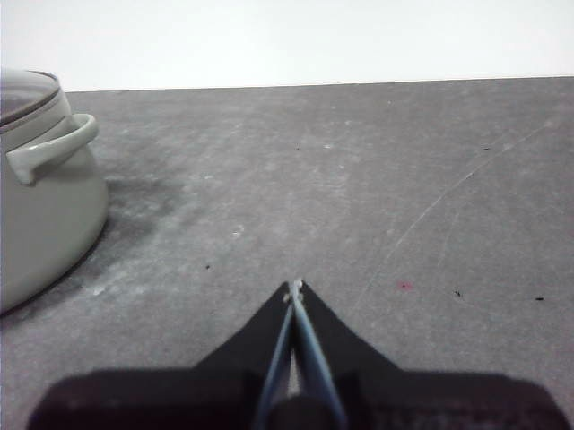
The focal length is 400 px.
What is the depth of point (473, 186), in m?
0.412
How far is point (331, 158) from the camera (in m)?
0.500
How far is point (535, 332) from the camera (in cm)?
25.9
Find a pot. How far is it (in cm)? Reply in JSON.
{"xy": [40, 197], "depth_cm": 29.3}
